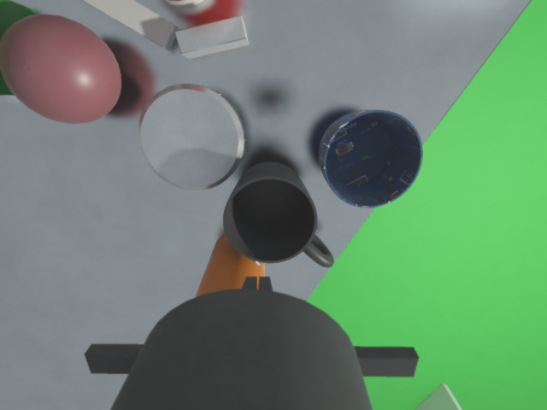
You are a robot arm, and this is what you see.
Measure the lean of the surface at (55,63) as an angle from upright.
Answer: ~66 deg
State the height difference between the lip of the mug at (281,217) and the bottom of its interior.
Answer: ~2.4 inches
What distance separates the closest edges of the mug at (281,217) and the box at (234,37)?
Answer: ~3.8 inches
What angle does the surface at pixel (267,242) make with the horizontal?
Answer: ~88 deg
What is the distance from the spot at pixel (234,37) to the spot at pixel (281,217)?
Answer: ~6.3 inches
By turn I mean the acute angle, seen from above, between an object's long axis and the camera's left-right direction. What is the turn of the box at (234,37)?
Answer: ~12 deg
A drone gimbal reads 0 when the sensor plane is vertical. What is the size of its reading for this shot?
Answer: ~70 deg
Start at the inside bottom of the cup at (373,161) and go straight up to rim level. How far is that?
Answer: ~1.9 inches
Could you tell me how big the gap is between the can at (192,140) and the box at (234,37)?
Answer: ~0.8 inches
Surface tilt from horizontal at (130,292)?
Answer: ~0 deg
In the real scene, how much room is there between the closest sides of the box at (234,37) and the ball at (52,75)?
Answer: ~1.9 inches
